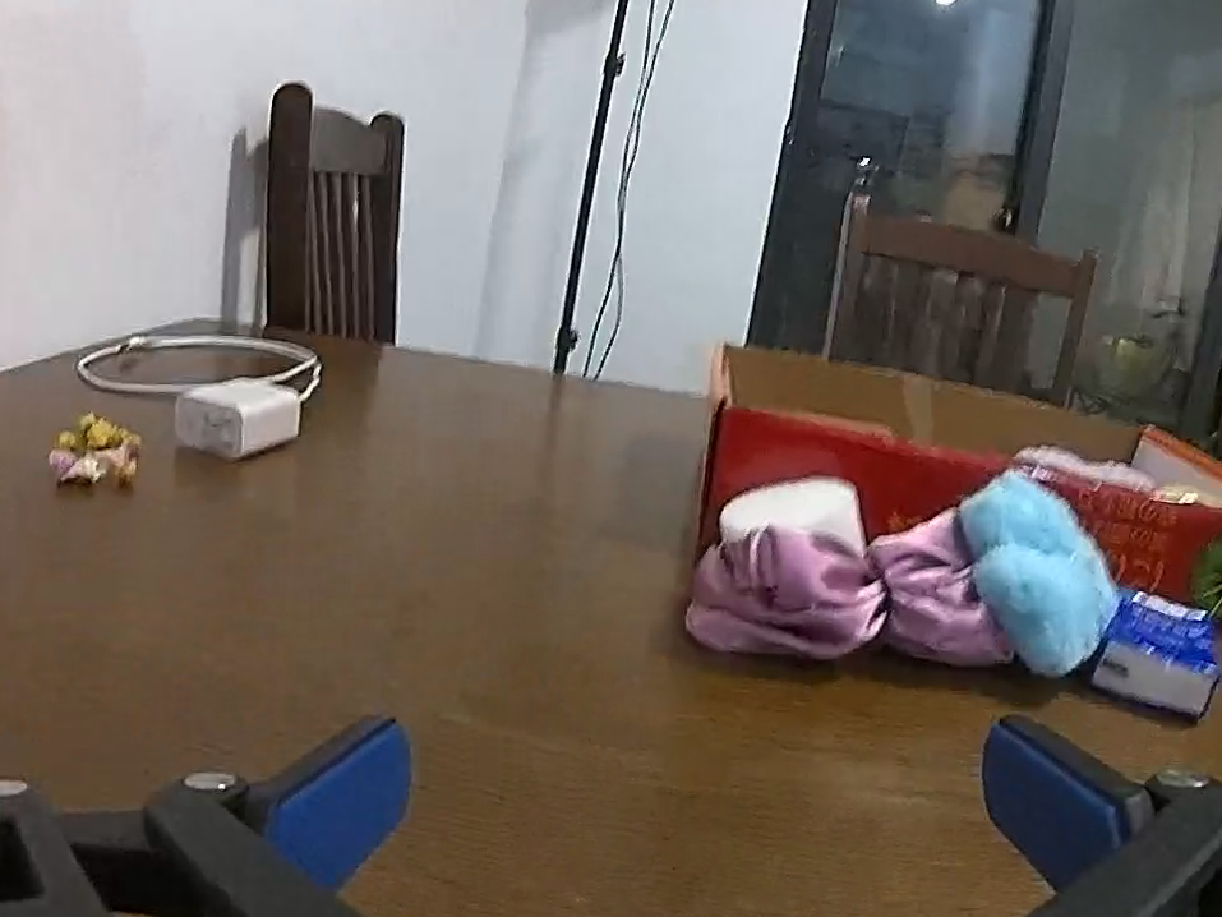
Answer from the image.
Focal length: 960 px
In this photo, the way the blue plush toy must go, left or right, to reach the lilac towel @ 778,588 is left.
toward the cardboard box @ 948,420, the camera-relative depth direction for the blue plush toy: farther
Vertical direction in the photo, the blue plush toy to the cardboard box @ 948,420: up.
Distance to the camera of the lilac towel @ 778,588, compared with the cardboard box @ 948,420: closer.
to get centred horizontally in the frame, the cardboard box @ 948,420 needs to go left.
